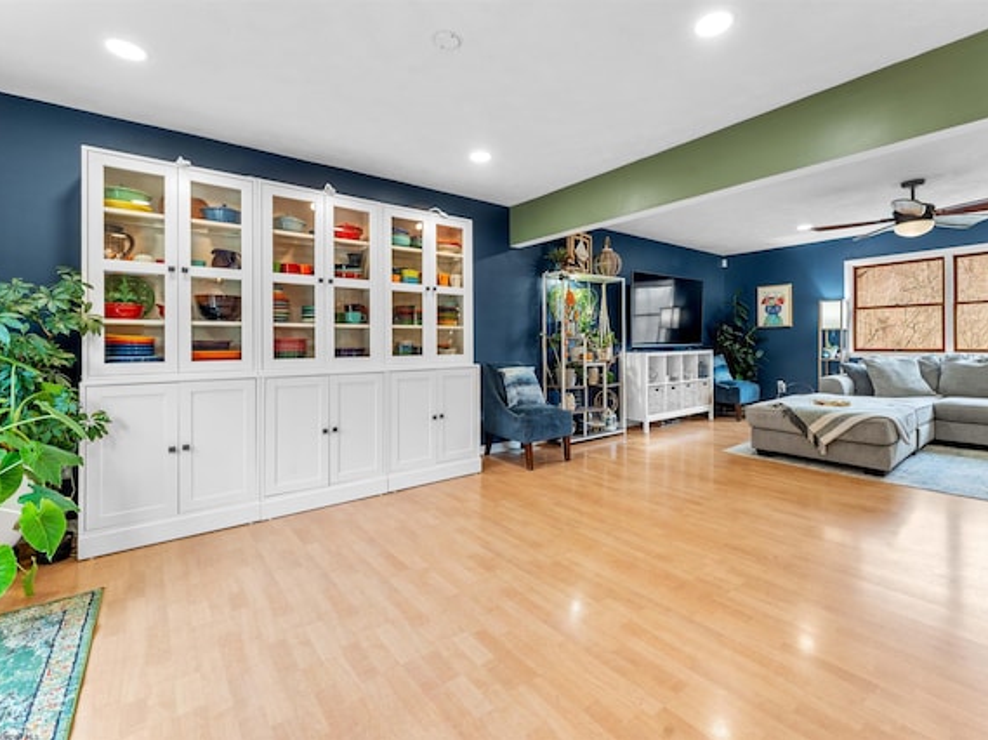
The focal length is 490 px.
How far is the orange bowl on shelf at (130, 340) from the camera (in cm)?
284.6
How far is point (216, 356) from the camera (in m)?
3.12
